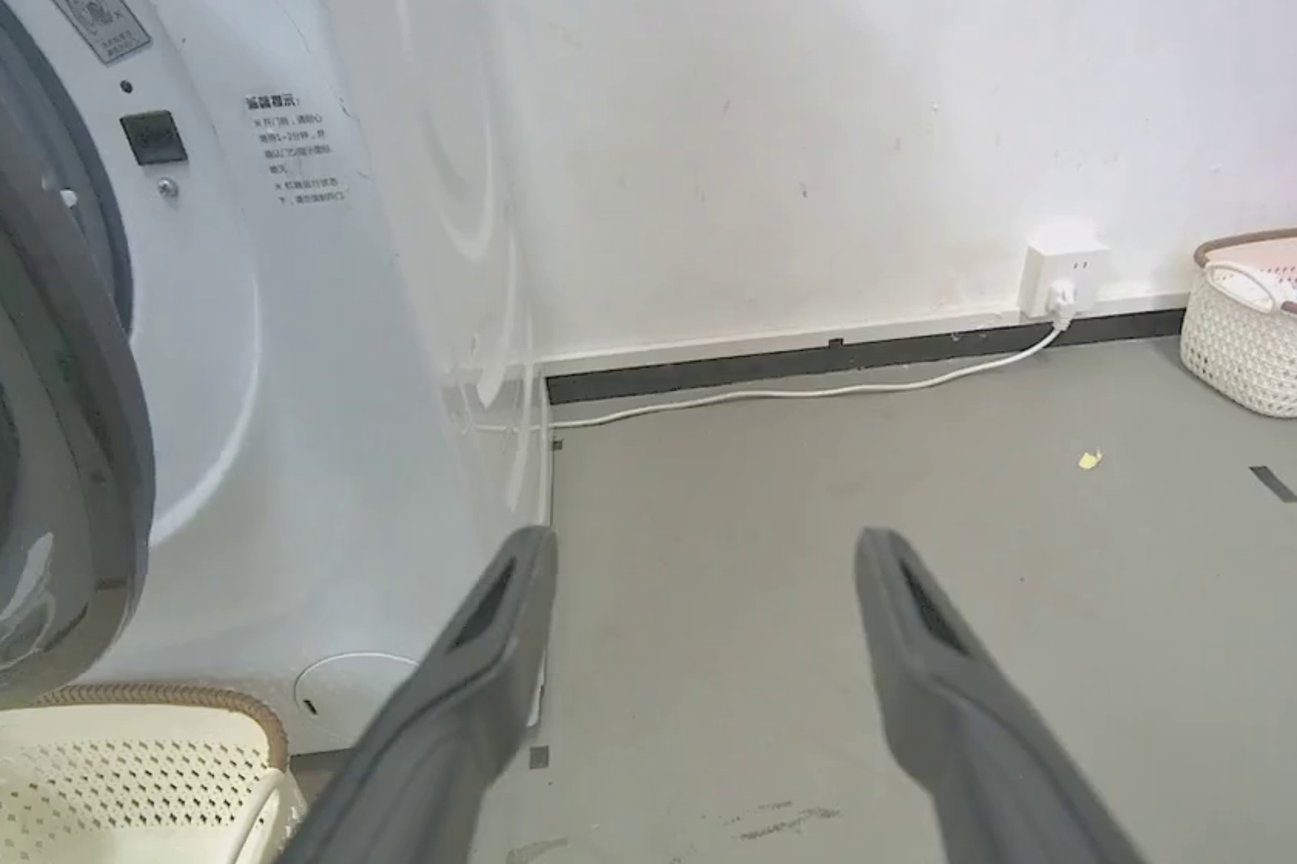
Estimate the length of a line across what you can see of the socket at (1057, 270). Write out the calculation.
Physical size ≈ 11.3 cm
Edges: (1023, 270), (1109, 270)
Apparent size = 1109 - 1023 = 86 px
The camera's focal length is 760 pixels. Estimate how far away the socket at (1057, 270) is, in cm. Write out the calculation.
Distance from the camera = focal length · physical size / apparent size = 760 · 11.3 / 86 = 99.9 cm
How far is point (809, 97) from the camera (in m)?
0.828
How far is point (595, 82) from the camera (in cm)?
79.9
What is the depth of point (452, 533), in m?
0.471
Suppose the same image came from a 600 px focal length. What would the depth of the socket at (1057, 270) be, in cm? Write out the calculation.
Distance from the camera = focal length · physical size / apparent size = 600 · 11.3 / 86 = 78.8 cm
